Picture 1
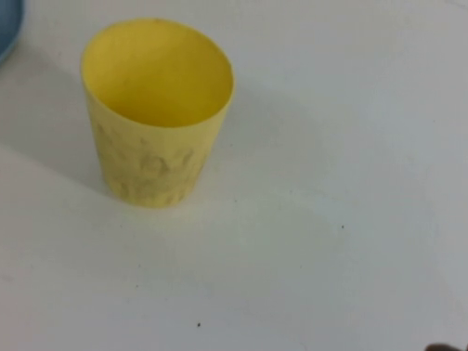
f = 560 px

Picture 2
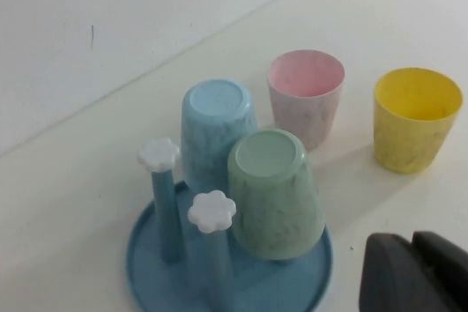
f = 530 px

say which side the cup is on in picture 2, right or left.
right
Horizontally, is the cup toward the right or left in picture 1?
left
